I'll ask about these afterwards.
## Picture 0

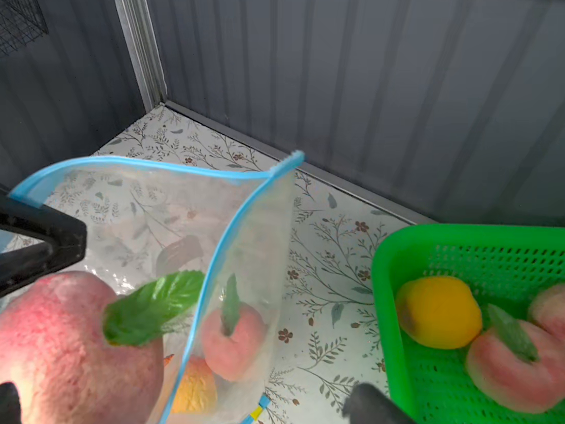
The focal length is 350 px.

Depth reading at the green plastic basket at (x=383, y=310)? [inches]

roughly 14.5 in

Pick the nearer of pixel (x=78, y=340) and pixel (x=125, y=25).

pixel (x=78, y=340)

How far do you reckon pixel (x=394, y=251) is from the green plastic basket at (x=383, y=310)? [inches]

roughly 2.6 in

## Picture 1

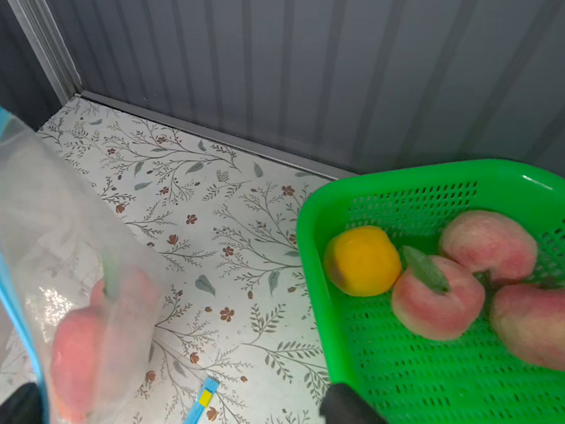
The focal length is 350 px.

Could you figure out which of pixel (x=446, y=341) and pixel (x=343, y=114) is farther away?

pixel (x=343, y=114)

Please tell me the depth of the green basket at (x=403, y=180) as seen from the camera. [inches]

roughly 16.0 in

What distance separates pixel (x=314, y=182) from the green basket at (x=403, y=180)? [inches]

roughly 5.8 in

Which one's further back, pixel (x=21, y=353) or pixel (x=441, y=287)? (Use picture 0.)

pixel (x=441, y=287)

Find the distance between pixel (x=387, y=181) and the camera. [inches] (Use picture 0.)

roughly 22.8 in

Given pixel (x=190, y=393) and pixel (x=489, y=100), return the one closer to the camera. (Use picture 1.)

pixel (x=190, y=393)

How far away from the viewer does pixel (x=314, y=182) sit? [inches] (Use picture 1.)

roughly 21.0 in

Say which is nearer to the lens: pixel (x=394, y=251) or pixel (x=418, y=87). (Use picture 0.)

pixel (x=394, y=251)

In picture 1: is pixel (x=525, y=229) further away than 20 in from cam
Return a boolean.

false

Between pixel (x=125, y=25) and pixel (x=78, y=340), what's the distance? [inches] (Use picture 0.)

roughly 28.0 in

